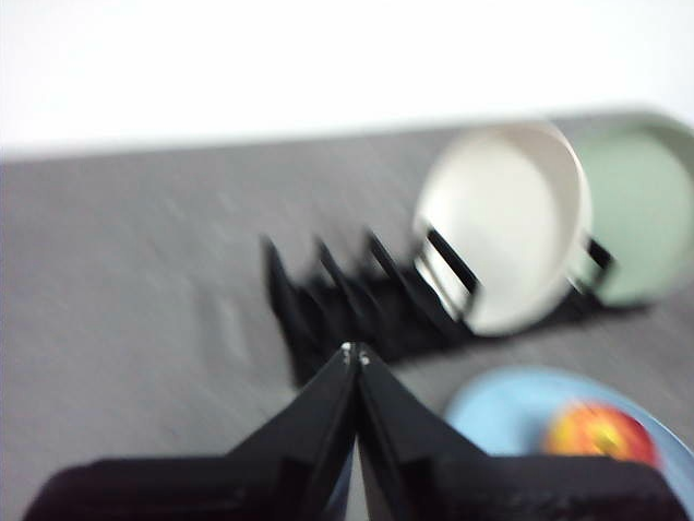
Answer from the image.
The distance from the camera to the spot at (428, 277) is 54 cm.
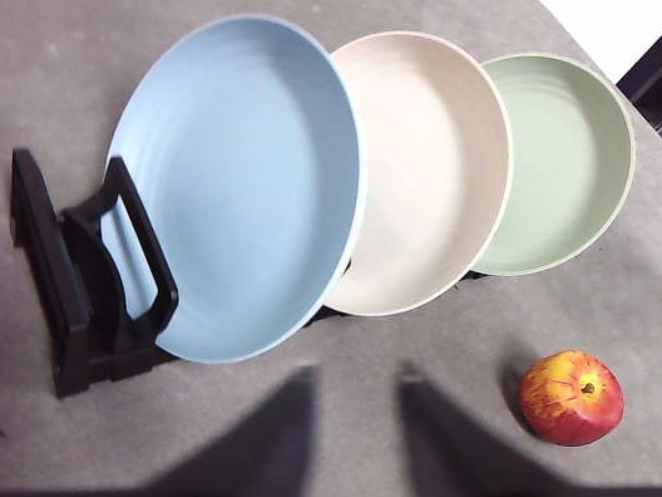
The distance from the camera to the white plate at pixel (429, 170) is 40 cm.
